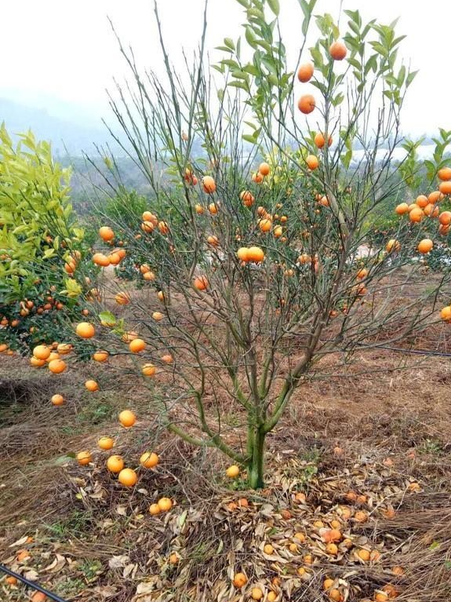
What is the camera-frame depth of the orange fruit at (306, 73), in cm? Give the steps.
Opposite edges: (305, 63), (305, 83)
True span across the view ~ 7.4 cm
Span in pixels = 83 - 63 = 20 px
Focal length ~ 360 px
Distance = focal length * true span / span in pixels = 360 * 7.4 / 20 = 133.2 cm
